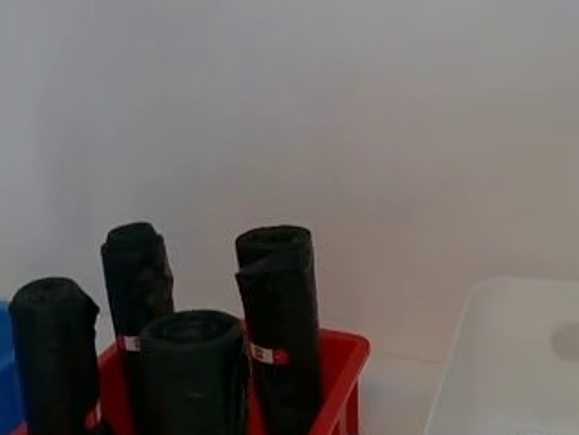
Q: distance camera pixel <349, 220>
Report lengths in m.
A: 0.586 m
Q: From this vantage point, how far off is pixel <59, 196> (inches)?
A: 26.9 in
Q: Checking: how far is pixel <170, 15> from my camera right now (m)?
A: 0.583 m
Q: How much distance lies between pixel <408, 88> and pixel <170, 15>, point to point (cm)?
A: 19.9 cm
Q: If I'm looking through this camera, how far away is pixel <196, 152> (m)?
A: 0.616 m
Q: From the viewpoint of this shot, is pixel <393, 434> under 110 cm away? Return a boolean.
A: true
